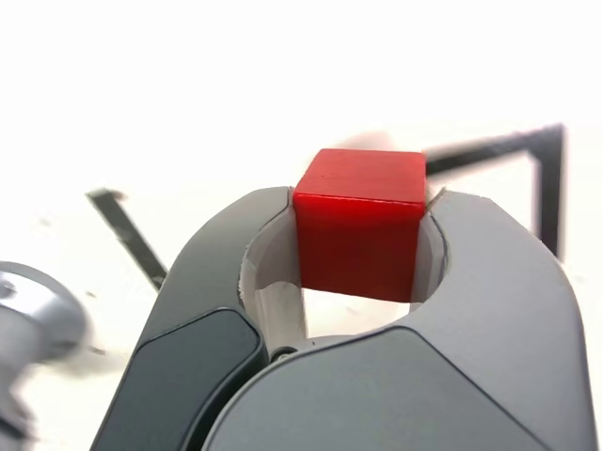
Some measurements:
Can you tell how far the spot at x=52, y=279 is from the camera (cm)? Digits only. 27.7
Work out how far the spot at x=52, y=279 is from the spot at x=77, y=180. Use cm. Digits only. 9.5
If you measured from the camera, would the spot at x=127, y=22 or the spot at x=90, y=368 be closer? spot at x=127, y=22
Does the spot at x=206, y=381 sit beyond the 10 cm mark from the camera? Answer yes or no. No
From the camera, how far is the spot at x=77, y=180 (cm)? Digits only. 23.2
Looking at this photo, what's the depth of the spot at x=213, y=162 (cm)? Digits only. 22.2
